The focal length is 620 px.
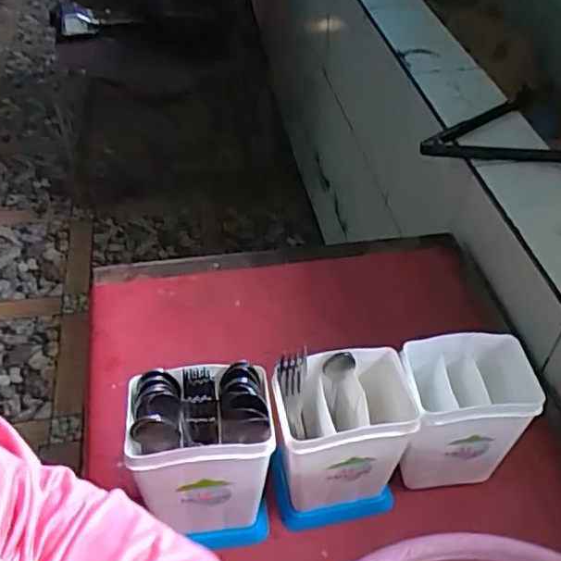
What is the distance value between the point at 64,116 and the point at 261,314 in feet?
5.449

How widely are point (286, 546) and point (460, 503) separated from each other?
0.630ft

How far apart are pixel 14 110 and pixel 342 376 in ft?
6.711

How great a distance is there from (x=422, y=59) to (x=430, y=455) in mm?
844

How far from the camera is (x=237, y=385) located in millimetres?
544

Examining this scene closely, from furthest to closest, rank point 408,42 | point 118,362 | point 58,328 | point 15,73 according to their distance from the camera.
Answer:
point 15,73, point 58,328, point 408,42, point 118,362

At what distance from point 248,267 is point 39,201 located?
130.7 cm

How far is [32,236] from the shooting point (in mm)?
1896

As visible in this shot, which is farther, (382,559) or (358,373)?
(358,373)

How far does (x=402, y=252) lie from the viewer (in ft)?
3.083

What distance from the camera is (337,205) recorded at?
1.812 m

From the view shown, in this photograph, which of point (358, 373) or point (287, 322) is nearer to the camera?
point (358, 373)

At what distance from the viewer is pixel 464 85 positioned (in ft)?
3.929

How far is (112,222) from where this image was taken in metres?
1.919

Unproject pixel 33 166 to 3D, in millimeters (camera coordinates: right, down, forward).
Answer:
(-813, -380, 2081)

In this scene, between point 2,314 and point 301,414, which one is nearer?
point 301,414

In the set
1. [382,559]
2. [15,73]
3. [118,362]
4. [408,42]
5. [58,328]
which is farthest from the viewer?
[15,73]

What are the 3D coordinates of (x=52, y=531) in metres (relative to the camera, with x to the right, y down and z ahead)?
(-0.123, 0.136, 0.349)

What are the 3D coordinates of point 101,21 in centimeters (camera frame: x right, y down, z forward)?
(-51.0, -73.9, 176.7)

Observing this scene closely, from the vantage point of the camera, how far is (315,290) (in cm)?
89.5

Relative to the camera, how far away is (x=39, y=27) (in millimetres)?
2503

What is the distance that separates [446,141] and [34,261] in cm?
129.8

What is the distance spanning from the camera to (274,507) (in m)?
0.638
